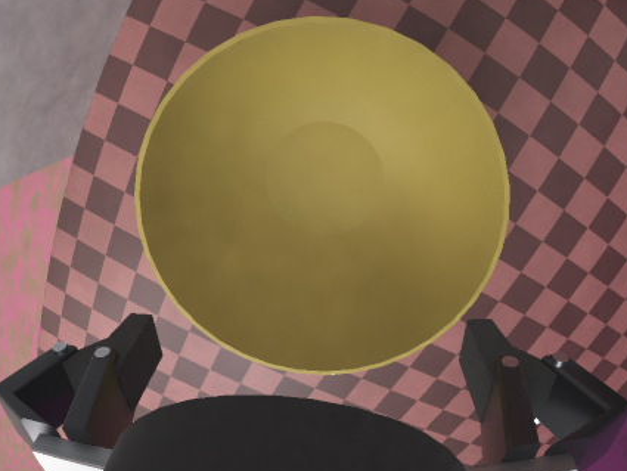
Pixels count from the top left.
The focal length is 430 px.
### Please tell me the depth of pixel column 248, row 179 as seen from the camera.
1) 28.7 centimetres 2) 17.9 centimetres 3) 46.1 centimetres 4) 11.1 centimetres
1)

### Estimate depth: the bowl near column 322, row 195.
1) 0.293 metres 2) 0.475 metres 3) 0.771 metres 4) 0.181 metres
1)

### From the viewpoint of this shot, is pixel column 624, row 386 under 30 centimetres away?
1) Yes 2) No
2)

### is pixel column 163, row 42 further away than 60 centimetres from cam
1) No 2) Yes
1)

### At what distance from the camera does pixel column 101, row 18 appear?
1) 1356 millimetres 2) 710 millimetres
2)

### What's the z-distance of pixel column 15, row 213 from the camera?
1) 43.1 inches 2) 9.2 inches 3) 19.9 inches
1)

